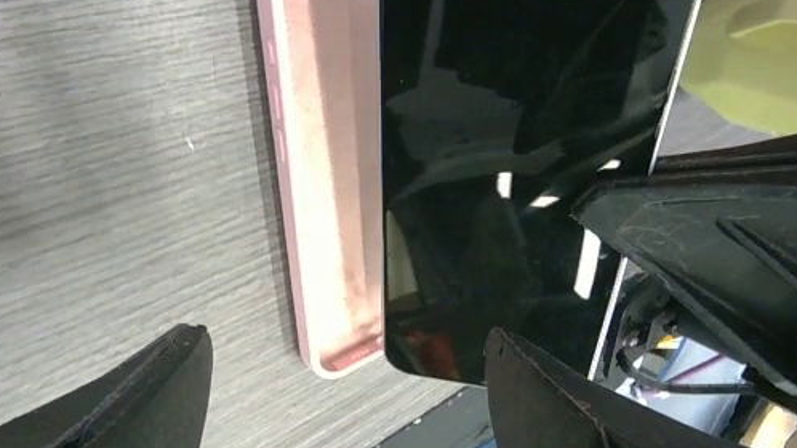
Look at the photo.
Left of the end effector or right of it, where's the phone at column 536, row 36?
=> right
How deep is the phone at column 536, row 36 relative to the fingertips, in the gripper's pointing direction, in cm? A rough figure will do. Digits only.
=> 6
